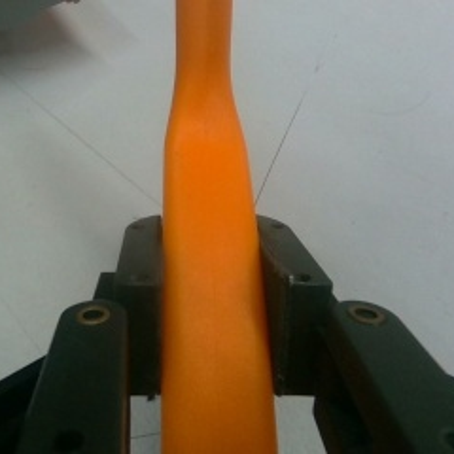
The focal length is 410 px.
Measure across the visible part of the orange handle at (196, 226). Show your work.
Real size ≈ 2.1 cm
Edge pixels: (164, 228), (255, 225)
Apparent size = √((255 − 164)² + (228 − 225)²) = 91 px
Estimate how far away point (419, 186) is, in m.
0.215
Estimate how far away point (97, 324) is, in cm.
6.8
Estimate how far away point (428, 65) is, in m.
0.267
